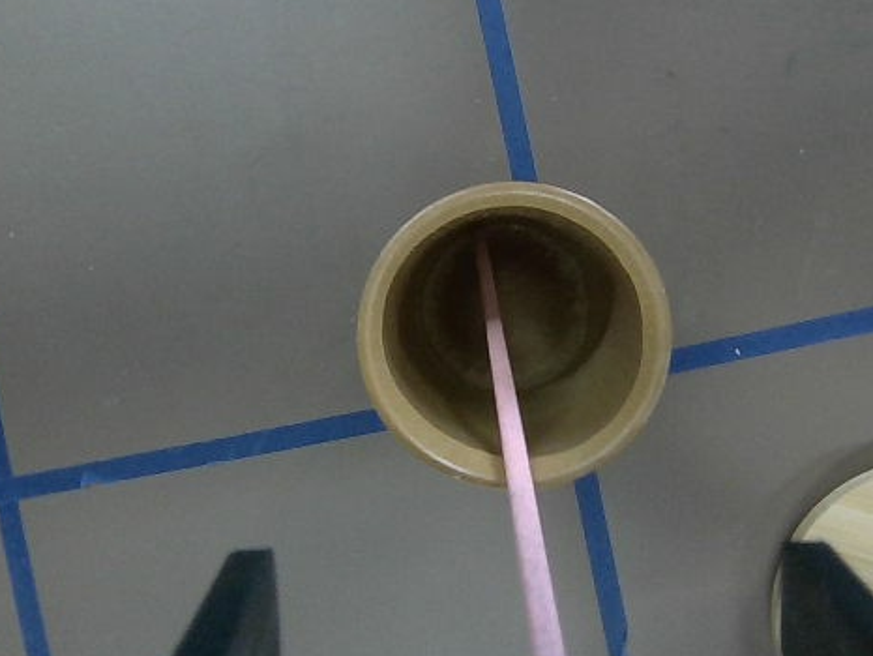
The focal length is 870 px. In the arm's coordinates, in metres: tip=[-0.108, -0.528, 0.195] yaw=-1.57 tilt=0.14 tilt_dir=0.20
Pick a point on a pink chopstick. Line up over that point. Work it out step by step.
Pink chopstick: at (516, 499)
Going straight down, the gripper lands at: (516, 511)
Gap right in the image ≈ 0.000 m
Gap up in the image ≈ 0.001 m
Image right, in the arm's axes = (cos(yaw), sin(yaw)) = (cos(-1.57), sin(-1.57)) = (0.001, -1.000)
Image up, in the arm's axes = (-sin(yaw), cos(yaw)) = (1.000, 0.001)
Move = gap right · image right + gap up · image up = 0.000 · (0.001, -1.000) + 0.001 · (1.000, 0.001) = (0.001, 0.000) m
New position = tip + move = (-0.108, -0.528) + (0.001, 0.000) = (-0.107, -0.528) m
Distance to move = √(0.001² + 0.000²) = 0.001 m
Lined up to begin with (within 0.02 m)? 0.001 < 0.02, so yes
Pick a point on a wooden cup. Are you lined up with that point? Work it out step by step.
Wooden cup: at (381, 349)
Going straight down, the gripper lands at: (516, 511)
Gap right in the image ≈ -0.035 m
Gap up in the image ≈ 0.037 m
Image right, in the arm's axes = (cos(yaw), sin(yaw)) = (cos(-1.57), sin(-1.57)) = (0.001, -1.000)
Image up, in the arm's axes = (-sin(yaw), cos(yaw)) = (1.000, 0.001)
Move = gap right · image right + gap up · image up = -0.035 · (0.001, -1.000) + 0.037 · (1.000, 0.001) = (0.037, 0.035) m
New position = tip + move = (-0.108, -0.528) + (0.037, 0.035) = (-0.071, -0.493) m
Distance to move = √(0.037² + 0.035²) = 0.051 m
Lined up (within 0.02 m)? 0.051 ≥ 0.02, so no
